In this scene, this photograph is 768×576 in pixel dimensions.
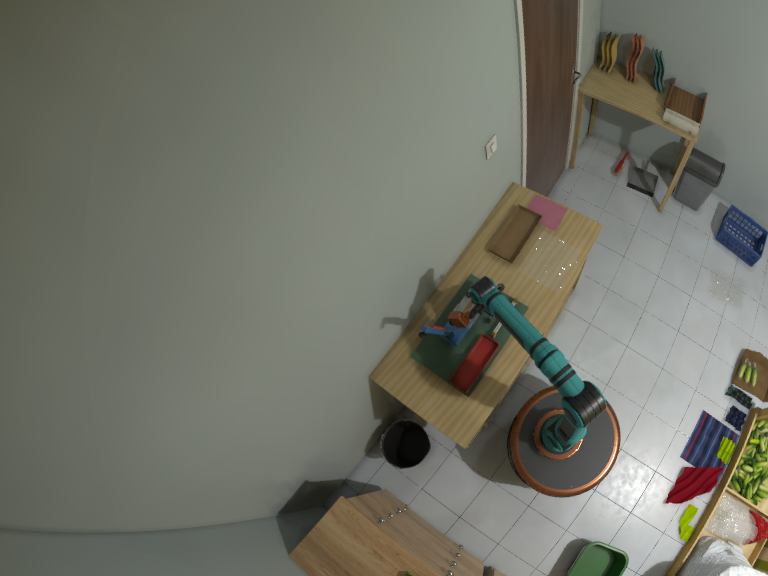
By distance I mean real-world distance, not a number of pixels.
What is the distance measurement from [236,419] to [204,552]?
2.011 ft

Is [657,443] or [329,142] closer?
[329,142]

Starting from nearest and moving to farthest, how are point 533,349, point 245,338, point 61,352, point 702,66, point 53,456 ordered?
point 61,352 → point 53,456 → point 245,338 → point 533,349 → point 702,66

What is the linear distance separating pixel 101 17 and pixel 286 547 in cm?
201.0

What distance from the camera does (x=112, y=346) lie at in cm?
64.4

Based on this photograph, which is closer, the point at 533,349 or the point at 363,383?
the point at 533,349

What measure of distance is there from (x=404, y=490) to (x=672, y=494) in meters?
1.73

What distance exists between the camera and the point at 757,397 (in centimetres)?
165.4

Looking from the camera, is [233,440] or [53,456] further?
[233,440]

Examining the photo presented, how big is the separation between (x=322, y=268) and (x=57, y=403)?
778 millimetres

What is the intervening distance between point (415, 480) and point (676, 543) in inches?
70.63

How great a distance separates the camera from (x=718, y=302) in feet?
6.61

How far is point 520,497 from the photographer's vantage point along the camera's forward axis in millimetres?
1965

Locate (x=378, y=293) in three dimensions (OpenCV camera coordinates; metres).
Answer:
(-0.020, 0.020, 1.408)

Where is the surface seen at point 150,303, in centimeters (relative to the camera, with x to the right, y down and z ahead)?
(-47.7, 3.2, 68.3)

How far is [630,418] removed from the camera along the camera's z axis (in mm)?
1951

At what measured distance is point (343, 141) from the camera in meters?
0.89

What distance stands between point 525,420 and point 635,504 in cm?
103.8

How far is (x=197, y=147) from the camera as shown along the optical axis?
0.61 m

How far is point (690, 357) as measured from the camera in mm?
1957

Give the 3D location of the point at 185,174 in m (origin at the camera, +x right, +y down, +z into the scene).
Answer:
(-0.364, -0.208, 0.617)

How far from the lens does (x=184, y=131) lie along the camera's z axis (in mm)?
571

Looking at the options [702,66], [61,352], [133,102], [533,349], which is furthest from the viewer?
[702,66]
